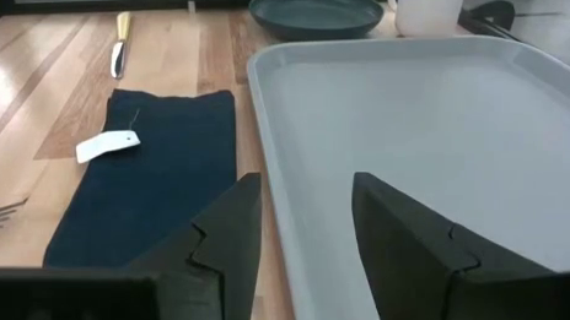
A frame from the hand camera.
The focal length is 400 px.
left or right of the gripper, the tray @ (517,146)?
right
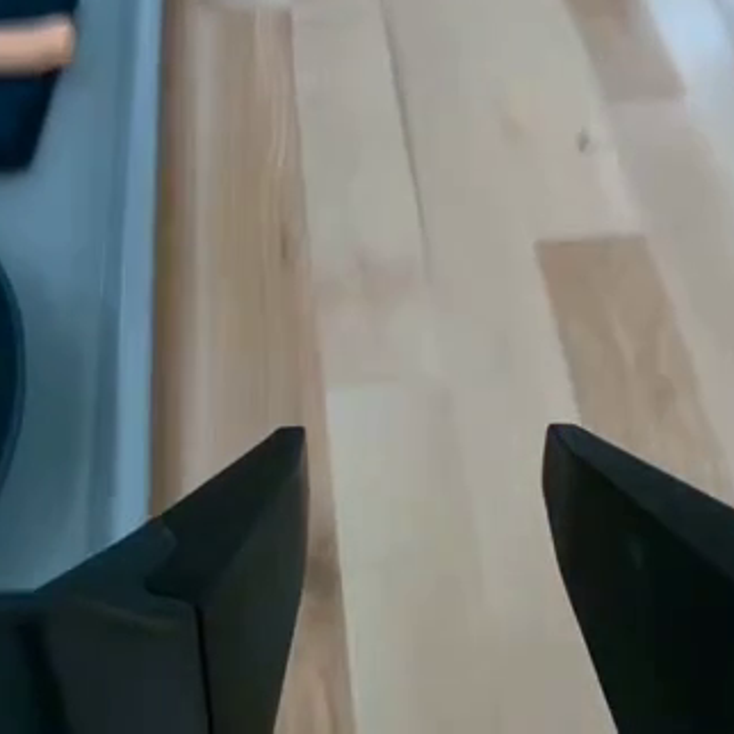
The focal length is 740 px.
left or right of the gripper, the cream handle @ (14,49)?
left
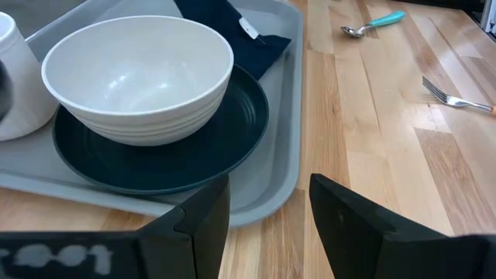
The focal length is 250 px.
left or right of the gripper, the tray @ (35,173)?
left
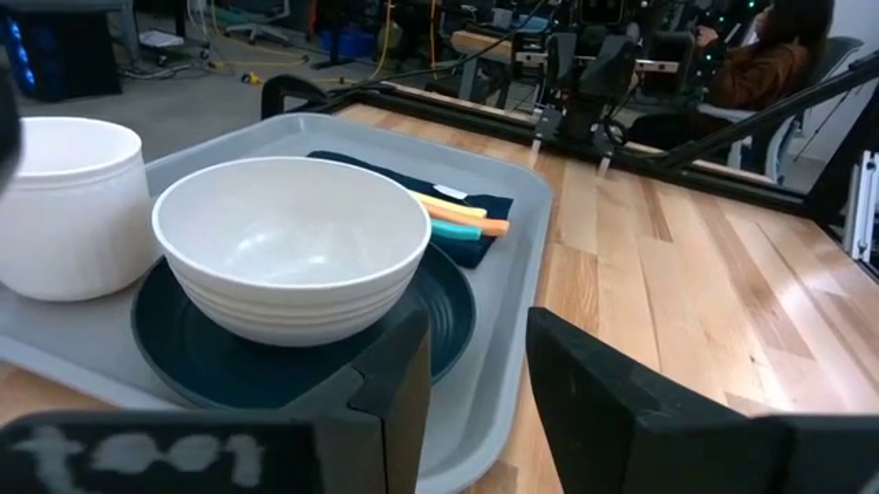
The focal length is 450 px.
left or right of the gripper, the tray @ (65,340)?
left
